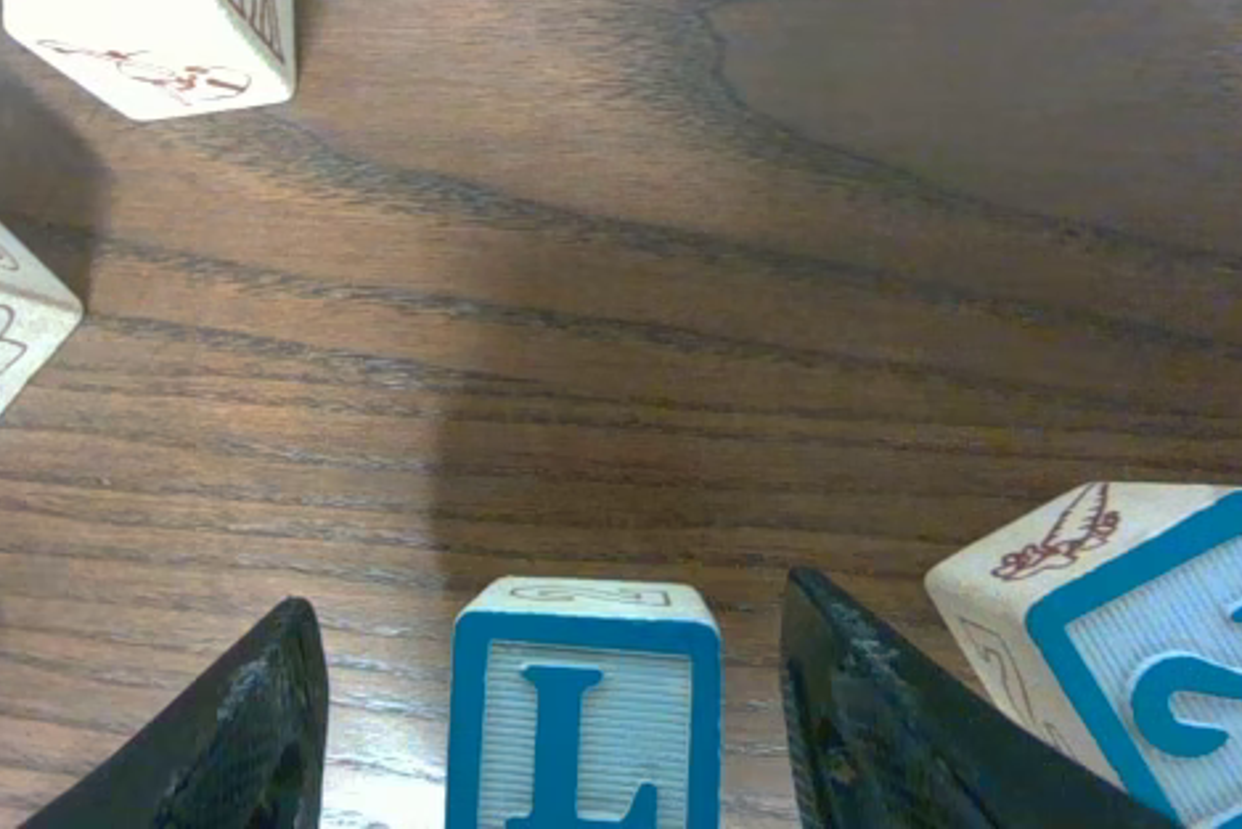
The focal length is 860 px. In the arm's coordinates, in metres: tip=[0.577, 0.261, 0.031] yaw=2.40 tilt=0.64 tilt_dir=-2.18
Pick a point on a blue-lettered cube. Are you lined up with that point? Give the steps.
Blue-lettered cube: at (583, 745)
Going straight down, the gripper lands at: (524, 663)
Offset right in the image ~ 0.007 m
Offset up in the image ~ -0.007 m
Image right, in the arm's axes = (cos(yaw), sin(yaw)) = (cos(2.40), sin(2.40)) = (-0.737, 0.675)
Image up, in the arm's axes = (-sin(yaw), cos(yaw)) = (-0.675, -0.737)
Move = offset right * image right + offset up * image up = 0.007 * (-0.737, 0.675) + (-0.007) * (-0.675, -0.737) = (0.000, 0.010) m
Goal = tip + move = (0.577, 0.261) + (0.000, 0.010) = (0.577, 0.271) m
Length of the move = sqrt(0.000**2 + 0.010**2) = 0.010 m
Lined up (within 0.02 m)? 0.010 < 0.02, so yes
